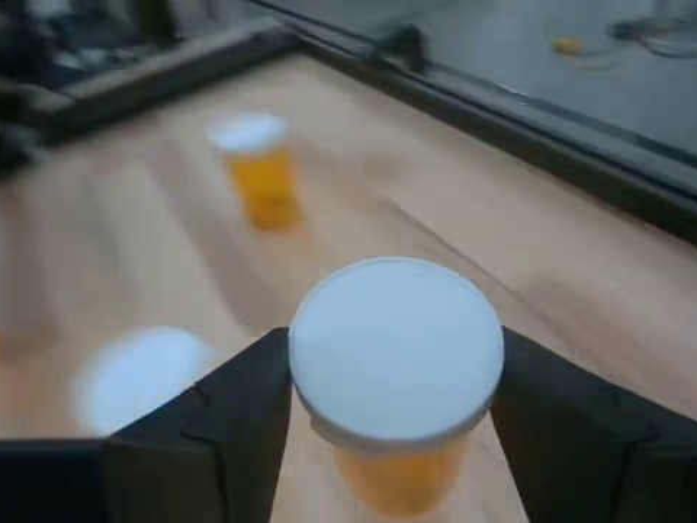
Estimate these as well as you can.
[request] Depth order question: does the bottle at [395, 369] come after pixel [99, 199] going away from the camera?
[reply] No.
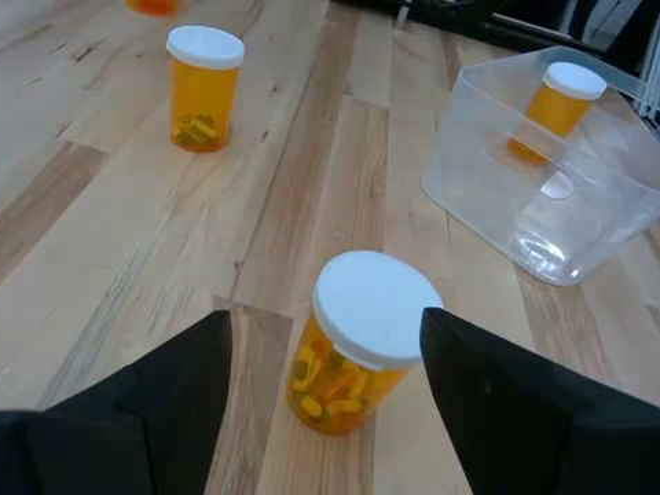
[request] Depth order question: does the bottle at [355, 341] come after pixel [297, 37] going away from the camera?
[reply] No.
